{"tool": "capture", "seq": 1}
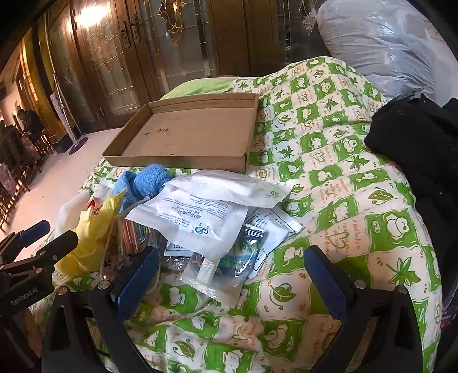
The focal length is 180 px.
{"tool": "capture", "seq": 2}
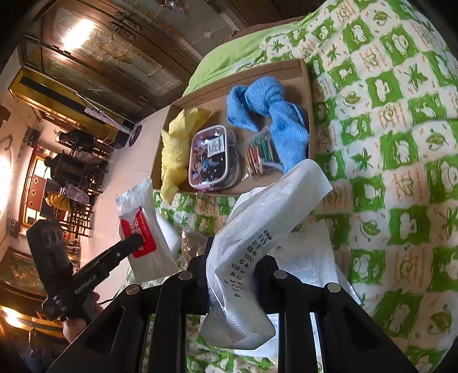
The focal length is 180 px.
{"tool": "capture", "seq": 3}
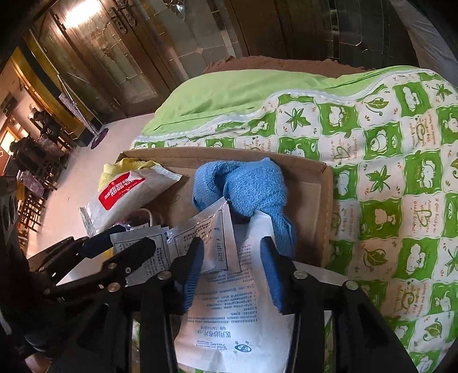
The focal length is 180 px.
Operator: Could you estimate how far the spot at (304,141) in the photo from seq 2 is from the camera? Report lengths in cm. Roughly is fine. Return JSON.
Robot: {"result_cm": 21}
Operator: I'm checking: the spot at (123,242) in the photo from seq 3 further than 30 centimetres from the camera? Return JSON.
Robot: {"result": false}
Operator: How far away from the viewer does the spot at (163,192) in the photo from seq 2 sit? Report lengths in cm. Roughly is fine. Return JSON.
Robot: {"result_cm": 30}
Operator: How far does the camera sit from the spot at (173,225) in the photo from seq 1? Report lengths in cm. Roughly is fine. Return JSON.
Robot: {"result_cm": 18}
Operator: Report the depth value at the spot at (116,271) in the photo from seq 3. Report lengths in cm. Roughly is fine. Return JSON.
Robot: {"result_cm": 8}
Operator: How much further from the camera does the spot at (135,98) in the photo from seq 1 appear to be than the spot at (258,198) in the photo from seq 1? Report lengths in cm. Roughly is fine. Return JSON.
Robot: {"result_cm": 106}
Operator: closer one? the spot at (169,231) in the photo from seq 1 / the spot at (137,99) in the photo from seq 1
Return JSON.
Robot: {"result": "spot at (169,231) in the photo from seq 1"}
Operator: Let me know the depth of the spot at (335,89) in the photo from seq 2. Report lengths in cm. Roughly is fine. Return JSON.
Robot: {"result_cm": 20}
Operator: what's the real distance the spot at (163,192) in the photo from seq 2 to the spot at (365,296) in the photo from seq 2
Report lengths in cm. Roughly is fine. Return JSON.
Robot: {"result_cm": 34}
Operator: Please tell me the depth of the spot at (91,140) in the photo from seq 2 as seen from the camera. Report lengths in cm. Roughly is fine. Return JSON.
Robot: {"result_cm": 211}
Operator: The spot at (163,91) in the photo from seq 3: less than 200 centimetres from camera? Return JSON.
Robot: {"result": true}
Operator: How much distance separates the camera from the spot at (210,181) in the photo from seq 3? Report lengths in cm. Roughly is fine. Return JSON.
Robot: {"result_cm": 16}
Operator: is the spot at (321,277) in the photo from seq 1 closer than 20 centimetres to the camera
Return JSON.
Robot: {"result": true}
